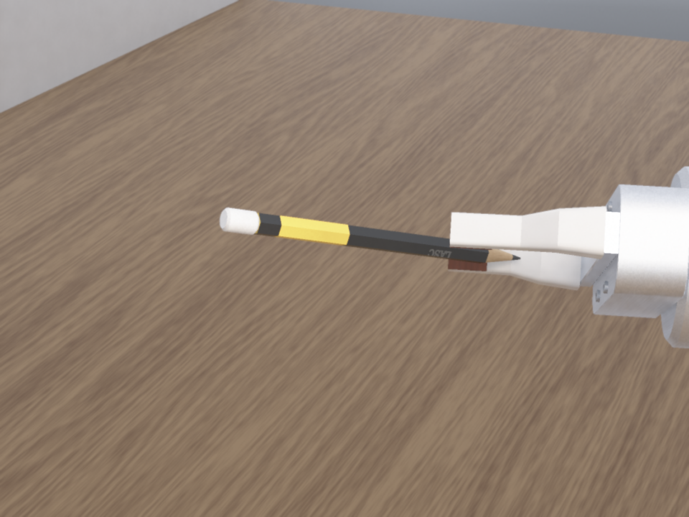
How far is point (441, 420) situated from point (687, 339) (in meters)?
2.166

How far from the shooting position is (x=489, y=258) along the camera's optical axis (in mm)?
785

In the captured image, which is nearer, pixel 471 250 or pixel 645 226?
pixel 645 226

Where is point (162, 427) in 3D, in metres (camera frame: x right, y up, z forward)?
(-0.273, -0.254, 2.857)

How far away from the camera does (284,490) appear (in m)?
2.676

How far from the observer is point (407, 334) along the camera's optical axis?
320.3 cm

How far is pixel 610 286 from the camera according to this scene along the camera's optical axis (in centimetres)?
72.7

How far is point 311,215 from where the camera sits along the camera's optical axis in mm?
3747

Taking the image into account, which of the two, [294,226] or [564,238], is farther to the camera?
[294,226]

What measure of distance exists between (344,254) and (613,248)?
285.2cm

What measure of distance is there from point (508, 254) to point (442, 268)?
2703 millimetres

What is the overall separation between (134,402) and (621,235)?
228.6cm

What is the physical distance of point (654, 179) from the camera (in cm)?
399.1

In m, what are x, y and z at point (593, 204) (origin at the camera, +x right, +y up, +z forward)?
(0.502, 0.109, 3.836)

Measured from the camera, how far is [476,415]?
291.3cm

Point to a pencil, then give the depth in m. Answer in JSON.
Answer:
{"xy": [353, 236], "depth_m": 0.755}

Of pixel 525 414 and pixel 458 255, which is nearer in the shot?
pixel 458 255

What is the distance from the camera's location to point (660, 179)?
13.097 ft
